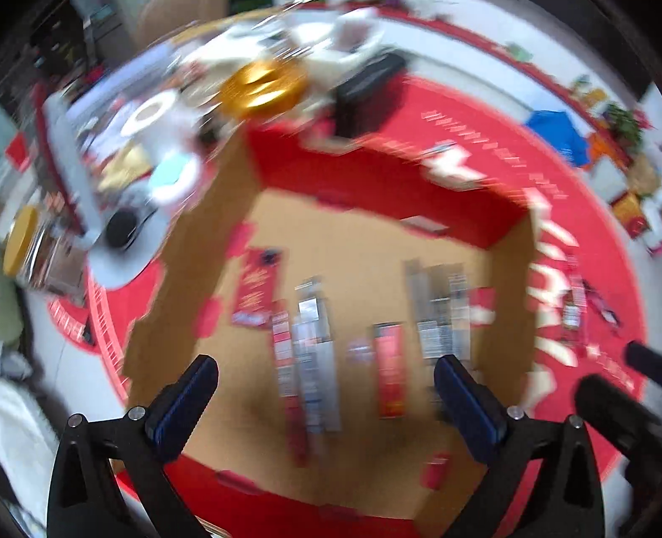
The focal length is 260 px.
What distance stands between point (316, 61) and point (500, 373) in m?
0.336

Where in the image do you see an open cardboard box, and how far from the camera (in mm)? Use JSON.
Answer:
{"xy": [193, 257], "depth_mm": 168}

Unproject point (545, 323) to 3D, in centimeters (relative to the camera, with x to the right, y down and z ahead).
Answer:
(24.0, 5.6, 20.9)

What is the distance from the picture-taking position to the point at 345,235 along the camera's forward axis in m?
0.235

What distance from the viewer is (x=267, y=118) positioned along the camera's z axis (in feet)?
0.643

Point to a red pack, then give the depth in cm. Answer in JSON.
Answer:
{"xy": [388, 367], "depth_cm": 19.1}

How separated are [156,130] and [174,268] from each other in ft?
0.513

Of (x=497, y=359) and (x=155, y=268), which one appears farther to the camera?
(x=155, y=268)

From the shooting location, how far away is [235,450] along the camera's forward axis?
0.171 m

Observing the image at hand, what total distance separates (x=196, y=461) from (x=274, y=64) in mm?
370

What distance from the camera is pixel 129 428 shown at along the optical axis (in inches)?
1.90

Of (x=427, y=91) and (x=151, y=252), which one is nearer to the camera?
(x=151, y=252)

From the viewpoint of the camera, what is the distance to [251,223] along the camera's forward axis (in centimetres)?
23.9

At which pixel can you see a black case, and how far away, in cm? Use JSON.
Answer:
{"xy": [365, 94], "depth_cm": 19.0}

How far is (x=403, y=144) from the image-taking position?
11.03 inches

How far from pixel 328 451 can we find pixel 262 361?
0.094 metres

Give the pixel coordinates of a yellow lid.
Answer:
[20, 241]

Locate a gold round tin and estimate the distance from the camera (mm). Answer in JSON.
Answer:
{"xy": [262, 87], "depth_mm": 180}

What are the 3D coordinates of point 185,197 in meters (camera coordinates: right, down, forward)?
(-0.139, -0.070, 0.213)

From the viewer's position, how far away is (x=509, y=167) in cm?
27.9

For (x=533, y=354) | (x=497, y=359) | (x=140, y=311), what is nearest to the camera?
(x=533, y=354)

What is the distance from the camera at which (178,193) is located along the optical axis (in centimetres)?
20.6
